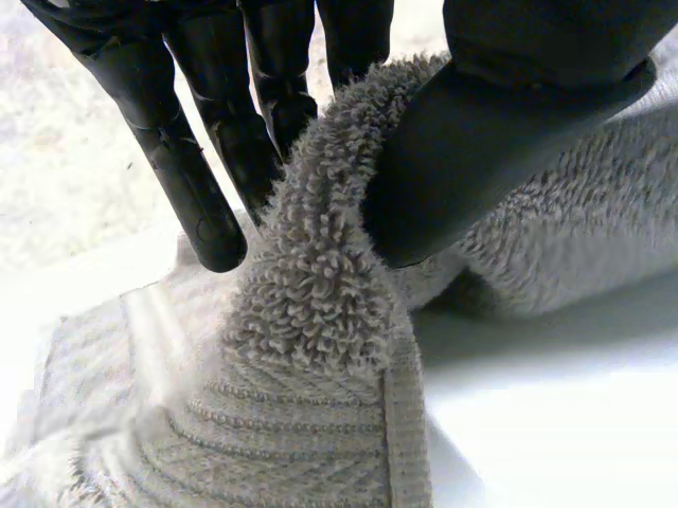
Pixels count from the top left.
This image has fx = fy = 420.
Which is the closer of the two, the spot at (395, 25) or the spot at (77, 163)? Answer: the spot at (77, 163)
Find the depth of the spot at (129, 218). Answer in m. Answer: 0.644 meters
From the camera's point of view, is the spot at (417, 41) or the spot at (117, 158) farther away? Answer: the spot at (417, 41)
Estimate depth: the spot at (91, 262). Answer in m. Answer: 0.552 meters
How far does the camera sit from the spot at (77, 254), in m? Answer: 0.627 meters
